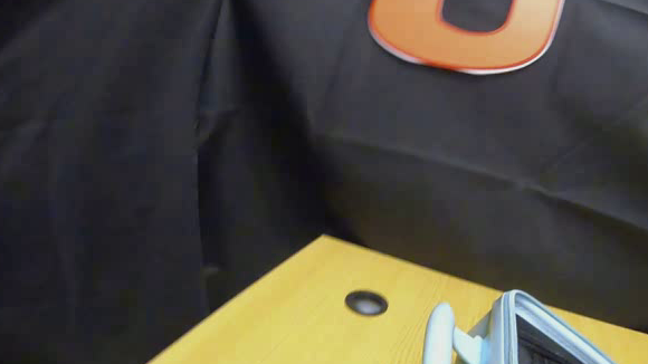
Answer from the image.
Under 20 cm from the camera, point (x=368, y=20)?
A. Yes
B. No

B. No

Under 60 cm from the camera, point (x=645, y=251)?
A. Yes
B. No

A. Yes

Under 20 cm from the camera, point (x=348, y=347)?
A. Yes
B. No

B. No

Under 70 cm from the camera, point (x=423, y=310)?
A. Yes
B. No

A. Yes

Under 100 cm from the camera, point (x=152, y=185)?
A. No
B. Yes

B. Yes

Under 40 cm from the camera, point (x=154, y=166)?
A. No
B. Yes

A. No

